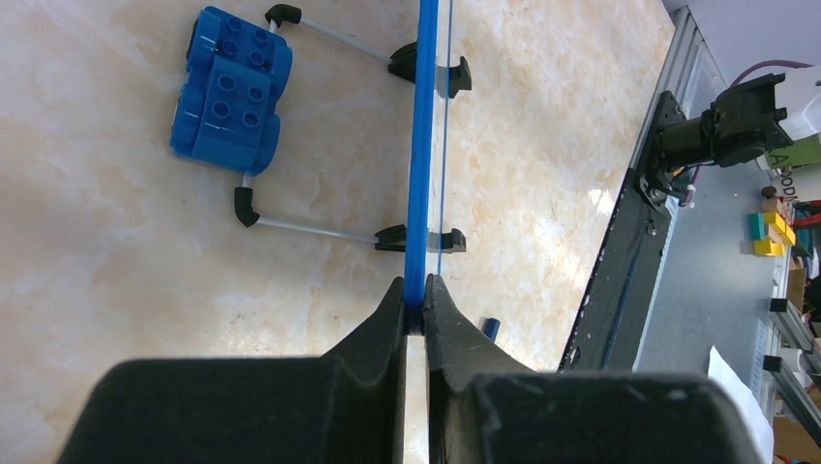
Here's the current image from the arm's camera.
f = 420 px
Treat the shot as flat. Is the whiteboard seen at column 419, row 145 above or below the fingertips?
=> above
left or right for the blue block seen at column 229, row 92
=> left
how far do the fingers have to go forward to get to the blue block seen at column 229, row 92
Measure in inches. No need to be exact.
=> 5 inches
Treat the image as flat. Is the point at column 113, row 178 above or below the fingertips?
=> above
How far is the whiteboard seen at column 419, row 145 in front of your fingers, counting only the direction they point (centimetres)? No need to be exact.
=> 2 centimetres
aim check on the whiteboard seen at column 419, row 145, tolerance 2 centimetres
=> no
